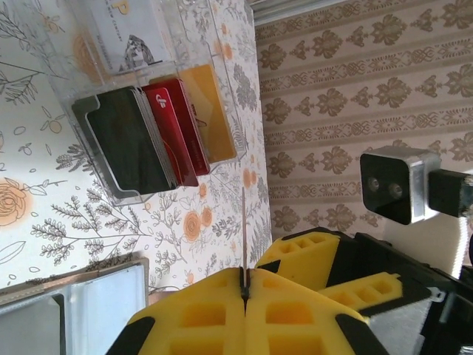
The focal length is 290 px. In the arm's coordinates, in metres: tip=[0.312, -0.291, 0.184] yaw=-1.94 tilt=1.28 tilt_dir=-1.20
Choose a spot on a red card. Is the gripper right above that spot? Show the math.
Red card: pixel (158, 96)
Where the gripper would land: left of the image
Error right in the image ≈ 0.069 m
Error up in the image ≈ 0.129 m
Image right, in the arm's axes = (cos(yaw), sin(yaw)) = (cos(-1.94), sin(-1.94)) = (-0.361, -0.933)
Image up, in the arm's axes = (-sin(yaw), cos(yaw)) = (0.933, -0.361)
Move = error right × image right + error up × image up = 0.069 × (-0.361, -0.933) + 0.129 × (0.933, -0.361) = (0.095, -0.111) m
New position = tip + move = (0.312, -0.291) + (0.095, -0.111) = (0.407, -0.402) m
Distance to move = √(0.095² + (-0.111)²) = 0.146 m
Lined up (within 0.02 m)? 0.146 ≥ 0.02, so no
